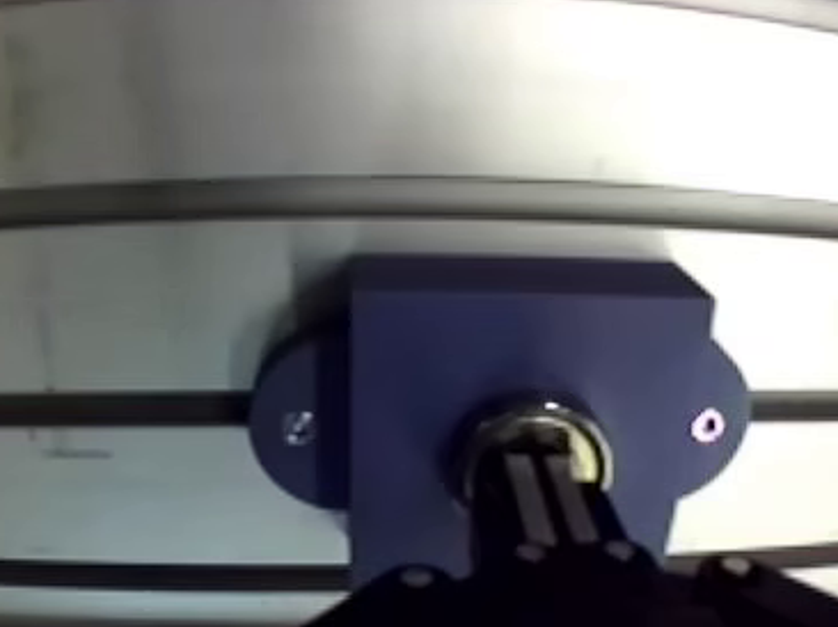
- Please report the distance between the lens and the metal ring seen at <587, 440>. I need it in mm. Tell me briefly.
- I'd estimate 175 millimeters.
